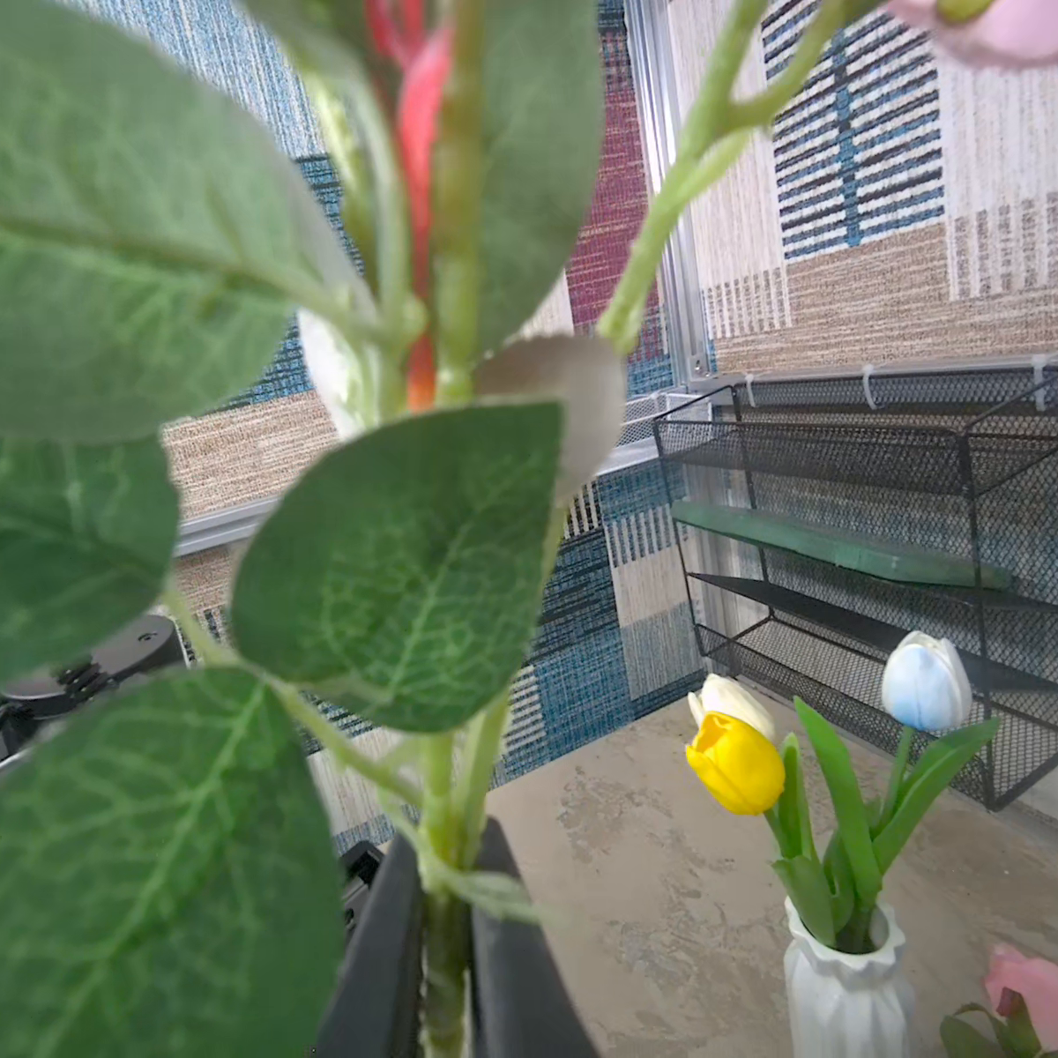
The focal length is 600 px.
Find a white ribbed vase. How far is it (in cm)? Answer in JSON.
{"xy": [848, 994], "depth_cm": 30.3}
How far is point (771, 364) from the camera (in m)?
0.704
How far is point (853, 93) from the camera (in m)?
0.537
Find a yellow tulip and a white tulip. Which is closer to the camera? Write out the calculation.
Yellow tulip: at (731, 755), depth: about 25.7 cm
White tulip: at (925, 681), depth: about 28.6 cm
Depths: 25.7 < 28.6
Answer: yellow tulip
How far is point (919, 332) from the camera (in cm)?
54.8
